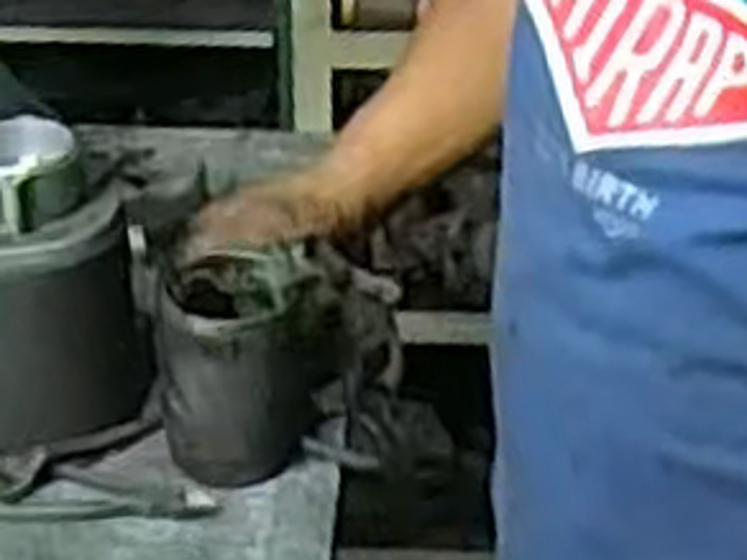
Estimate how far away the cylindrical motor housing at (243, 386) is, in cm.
100.3
